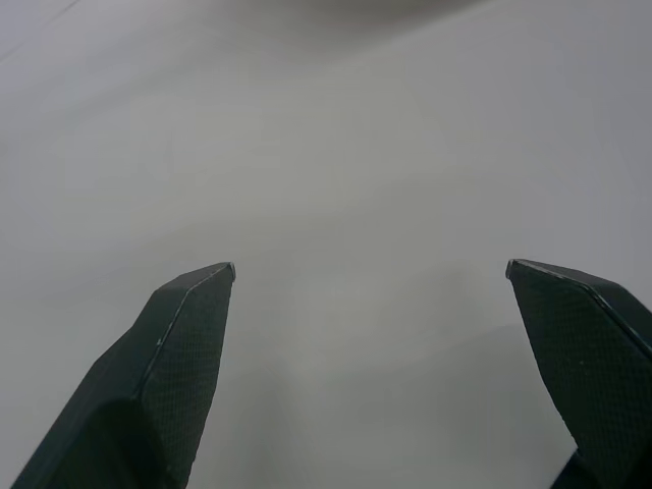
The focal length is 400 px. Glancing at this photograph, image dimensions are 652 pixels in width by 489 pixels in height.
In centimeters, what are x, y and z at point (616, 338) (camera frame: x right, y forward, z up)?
(4.5, 6.2, -1.4)

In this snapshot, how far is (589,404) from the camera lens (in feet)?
0.228

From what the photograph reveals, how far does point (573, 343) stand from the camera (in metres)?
0.073

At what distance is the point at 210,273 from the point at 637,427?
0.078 metres

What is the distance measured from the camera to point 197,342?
0.243ft

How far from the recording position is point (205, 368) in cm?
7.8

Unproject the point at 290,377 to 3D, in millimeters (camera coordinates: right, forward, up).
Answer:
(-9, 108, -35)

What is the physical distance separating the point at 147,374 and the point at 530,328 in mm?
78

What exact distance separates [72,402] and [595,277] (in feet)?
0.300

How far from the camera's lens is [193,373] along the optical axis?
0.072m

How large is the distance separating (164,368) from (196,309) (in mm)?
15

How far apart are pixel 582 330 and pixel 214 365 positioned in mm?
70

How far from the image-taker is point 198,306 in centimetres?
7.6

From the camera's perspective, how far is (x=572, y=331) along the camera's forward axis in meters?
0.074

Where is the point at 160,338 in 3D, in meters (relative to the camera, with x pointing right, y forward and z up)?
(-0.026, 0.063, -0.014)

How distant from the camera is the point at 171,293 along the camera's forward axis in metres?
0.072

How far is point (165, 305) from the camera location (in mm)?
69
